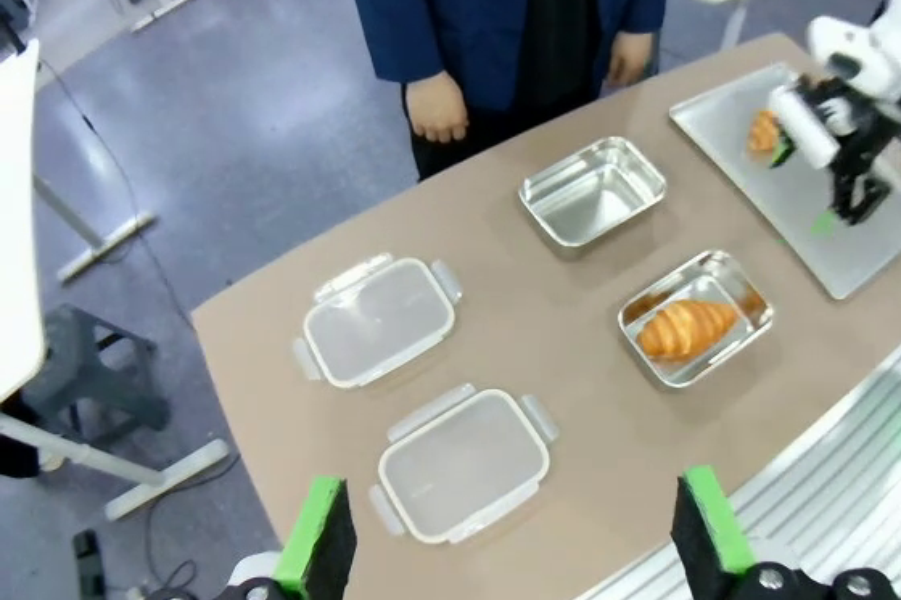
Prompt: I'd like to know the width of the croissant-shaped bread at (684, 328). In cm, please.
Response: I'd put it at 7.4 cm.

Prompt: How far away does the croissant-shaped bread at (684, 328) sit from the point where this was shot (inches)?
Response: The depth is 27.6 in.

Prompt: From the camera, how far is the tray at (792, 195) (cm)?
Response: Somewhere near 83.4 cm.

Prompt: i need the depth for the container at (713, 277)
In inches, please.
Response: It's roughly 29.9 in from the lens.

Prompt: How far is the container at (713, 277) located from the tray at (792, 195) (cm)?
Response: My estimate is 23.1 cm.

